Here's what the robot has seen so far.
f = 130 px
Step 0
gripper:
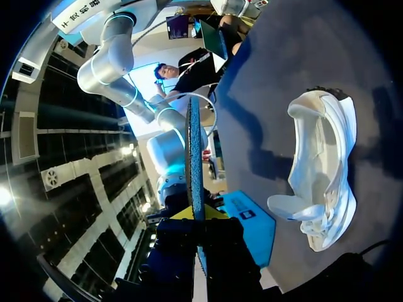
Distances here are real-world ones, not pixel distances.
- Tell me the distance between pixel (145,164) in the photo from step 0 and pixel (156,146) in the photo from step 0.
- 222.1 centimetres
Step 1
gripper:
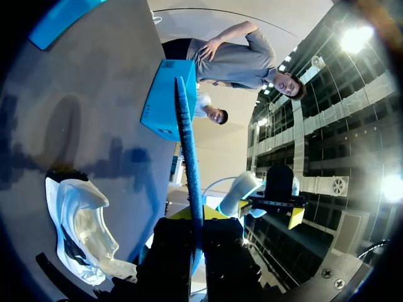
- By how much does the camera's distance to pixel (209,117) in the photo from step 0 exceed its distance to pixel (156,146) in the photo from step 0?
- 185.5 centimetres
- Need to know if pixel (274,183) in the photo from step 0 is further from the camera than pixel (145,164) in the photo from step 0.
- nope
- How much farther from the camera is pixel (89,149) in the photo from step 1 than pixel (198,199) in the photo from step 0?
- 13.0 centimetres
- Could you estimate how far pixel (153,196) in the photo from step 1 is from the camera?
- 72.7 centimetres
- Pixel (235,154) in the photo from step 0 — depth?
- 71.4 centimetres
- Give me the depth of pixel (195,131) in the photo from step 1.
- 262.3 centimetres
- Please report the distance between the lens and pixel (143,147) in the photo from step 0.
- 226.4 centimetres
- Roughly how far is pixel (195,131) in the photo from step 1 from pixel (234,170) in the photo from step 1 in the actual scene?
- 107.3 centimetres
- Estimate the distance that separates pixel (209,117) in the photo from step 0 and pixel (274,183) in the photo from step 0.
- 195.0 centimetres
